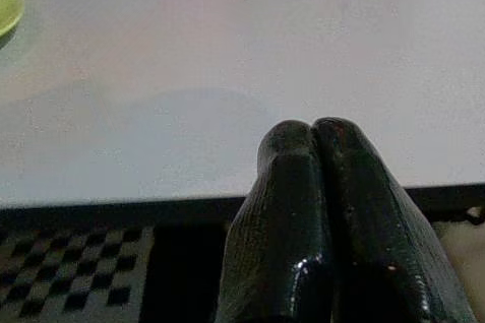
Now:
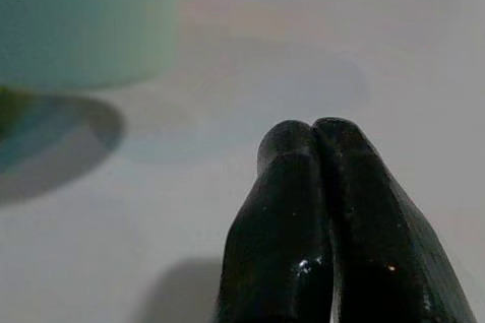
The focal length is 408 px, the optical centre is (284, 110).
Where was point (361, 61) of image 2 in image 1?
[215, 15]
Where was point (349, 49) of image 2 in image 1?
[211, 10]
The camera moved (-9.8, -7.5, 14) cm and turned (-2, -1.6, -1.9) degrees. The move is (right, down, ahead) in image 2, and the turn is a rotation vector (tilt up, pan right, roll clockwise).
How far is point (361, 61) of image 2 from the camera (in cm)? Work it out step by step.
In image 1: (215, 15)
Lens distortion: small
Without the rotation = (215, 15) rotated by (2, 1.6, 1.9) degrees = (230, -2)
Shift in x = 230 - 361 = -131 px
Pixels from centre = 230 - 284 = -54 px
Depth = (focal length × move right - pixels from centre × move ahead) / shift = (408 × (-9.8) - (-54) × 14) / (-131) = (-3998.4 - (-756)) / (-131) = -3242.4 / (-131) = 24.8 cm
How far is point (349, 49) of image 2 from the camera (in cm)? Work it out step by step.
In image 1: (211, 10)
Lens distortion: small
Without the rotation = (211, 10) rotated by (2, 1.6, 1.9) degrees = (226, -7)
Shift in x = 226 - 349 = -123 px
Pixels from centre = 226 - 284 = -58 px
Depth = (focal length × move right - pixels from centre × move ahead) / shift = (408 × (-9.8) - (-58) × 14) / (-123) = (-3998.4 - (-812)) / (-123) = -3186.4 / (-123) = 25.9 cm
